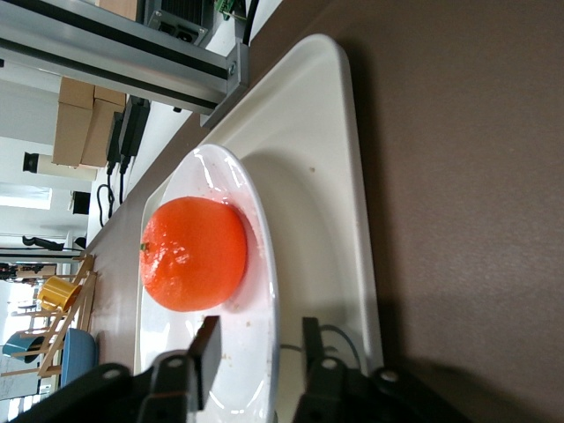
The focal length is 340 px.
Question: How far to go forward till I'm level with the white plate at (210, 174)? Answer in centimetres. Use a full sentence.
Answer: The white plate at (210, 174) lies ahead of the gripper tips, along the gripper axis, by 9 centimetres.

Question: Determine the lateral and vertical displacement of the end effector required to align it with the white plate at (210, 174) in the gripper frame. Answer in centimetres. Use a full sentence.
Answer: The sideways and vertical offset from the gripper's axis to the white plate at (210, 174) is 4 centimetres to the left and 8 centimetres up.

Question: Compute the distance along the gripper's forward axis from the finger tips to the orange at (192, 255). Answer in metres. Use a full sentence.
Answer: The fingertips would come level with the orange at (192, 255) after a forward move of 0.04 metres.

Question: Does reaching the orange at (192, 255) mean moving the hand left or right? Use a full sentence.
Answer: The lateral correction needed for the orange at (192, 255) is to the left.

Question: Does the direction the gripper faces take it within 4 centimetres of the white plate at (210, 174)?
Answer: No.

